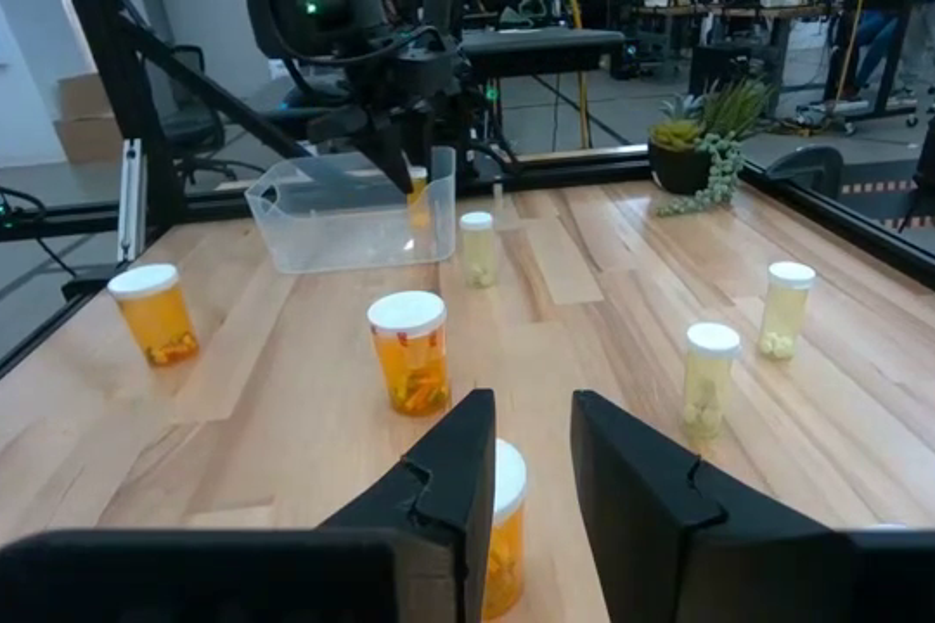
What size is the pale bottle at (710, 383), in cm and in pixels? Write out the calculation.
True span ~ 6.9 cm
Endpoints: (708, 441), (714, 321)
Span in the image = sqrt((714 - 708)**2 + (441 - 321)**2) = 120 px
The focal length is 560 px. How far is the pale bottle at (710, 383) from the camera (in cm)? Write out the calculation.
Distance = focal length * true span / span in the image = 560 * 6.9 / 120 = 32.2 cm
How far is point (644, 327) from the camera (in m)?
0.422
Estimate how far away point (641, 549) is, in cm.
7.4
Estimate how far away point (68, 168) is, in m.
4.574
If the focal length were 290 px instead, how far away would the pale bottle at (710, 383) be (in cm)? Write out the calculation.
Distance = focal length * true span / span in the image = 290 * 6.9 / 120 = 16.7 cm
